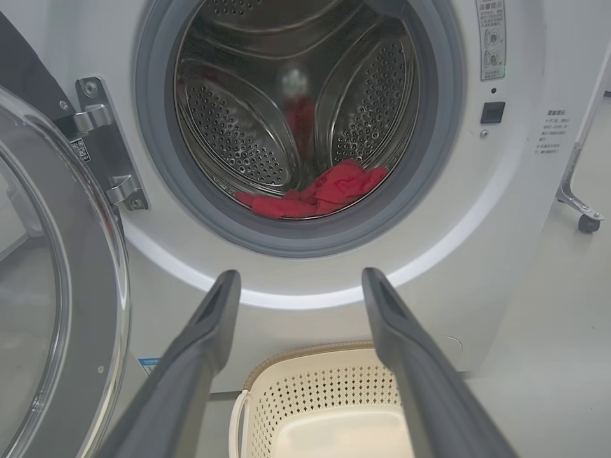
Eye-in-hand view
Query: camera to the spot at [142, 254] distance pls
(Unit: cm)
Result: 34.8 centimetres, roughly.
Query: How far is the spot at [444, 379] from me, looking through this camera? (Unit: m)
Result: Somewhere near 0.064 metres.
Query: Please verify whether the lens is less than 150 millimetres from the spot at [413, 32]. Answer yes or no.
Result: no
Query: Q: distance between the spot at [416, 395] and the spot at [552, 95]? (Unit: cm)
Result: It's about 33.4 centimetres.
